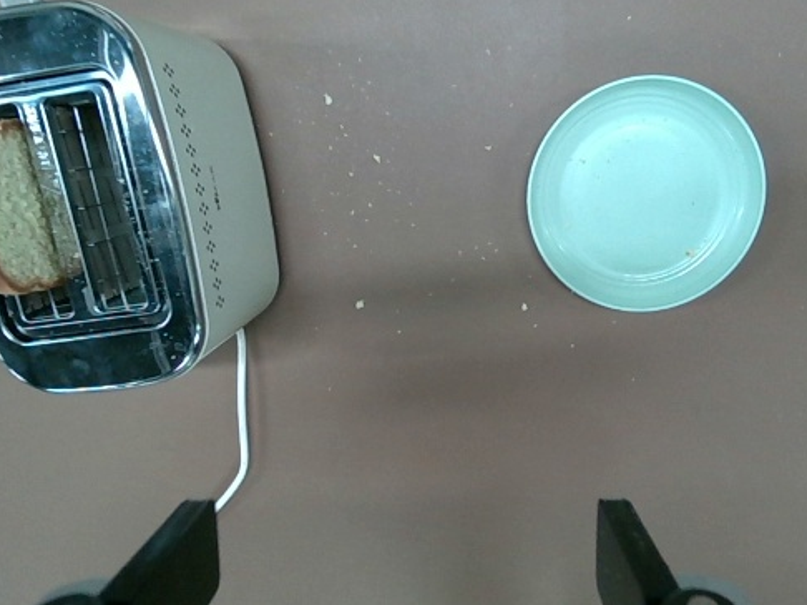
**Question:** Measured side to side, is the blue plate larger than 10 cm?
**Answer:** Yes

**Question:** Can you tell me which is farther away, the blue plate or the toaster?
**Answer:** blue plate

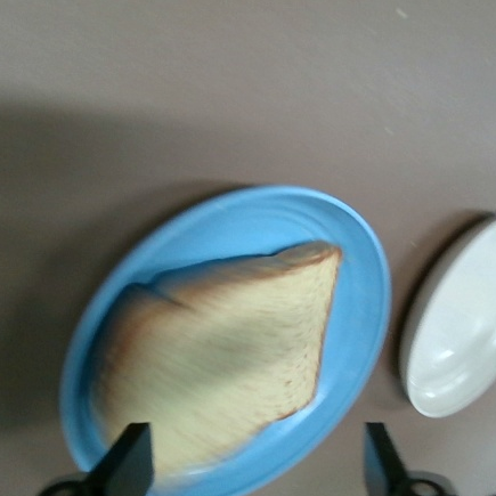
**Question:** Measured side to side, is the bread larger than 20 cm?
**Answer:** No

